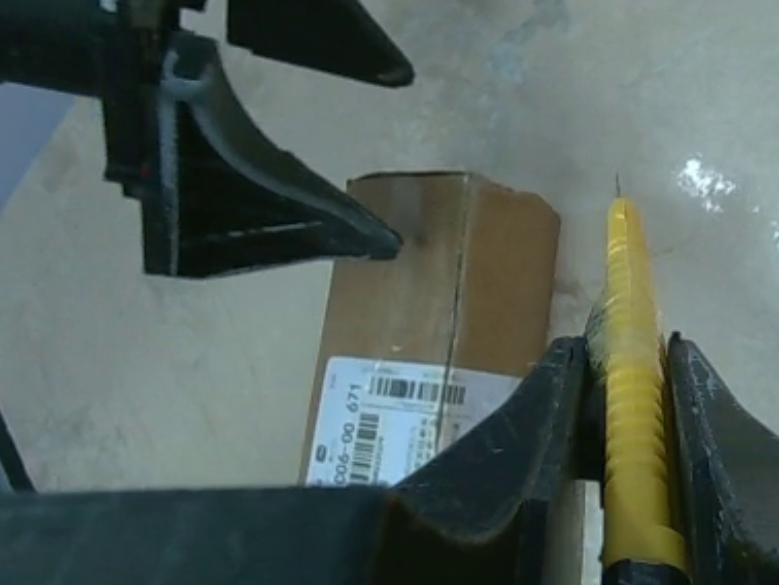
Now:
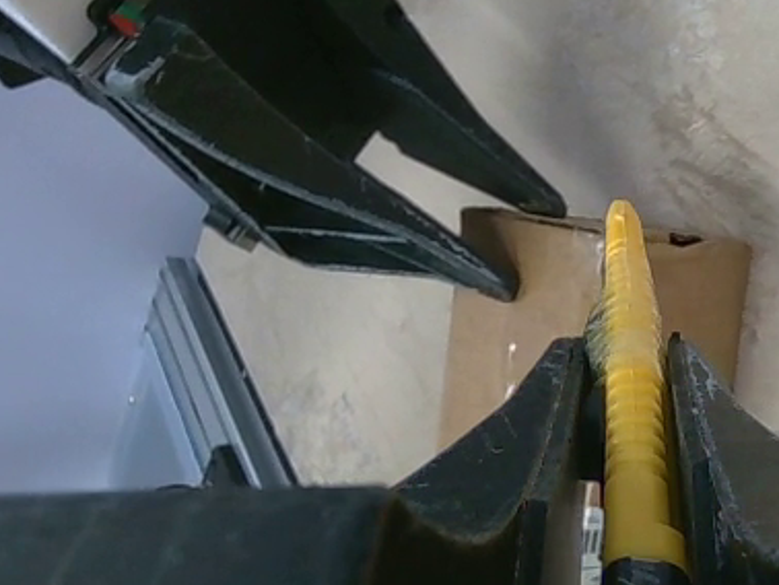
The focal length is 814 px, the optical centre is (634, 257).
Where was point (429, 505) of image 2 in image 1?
on the gripper
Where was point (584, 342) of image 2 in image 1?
on the gripper
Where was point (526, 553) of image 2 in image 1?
on the gripper
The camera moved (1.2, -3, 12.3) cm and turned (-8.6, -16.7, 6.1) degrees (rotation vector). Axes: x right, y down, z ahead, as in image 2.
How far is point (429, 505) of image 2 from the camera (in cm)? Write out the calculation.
In image 1: it moves with the camera, so can't triangulate
Depth: about 7.4 cm
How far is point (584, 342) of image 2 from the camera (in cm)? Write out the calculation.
In image 1: it moves with the camera, so can't triangulate
Depth: about 14.4 cm
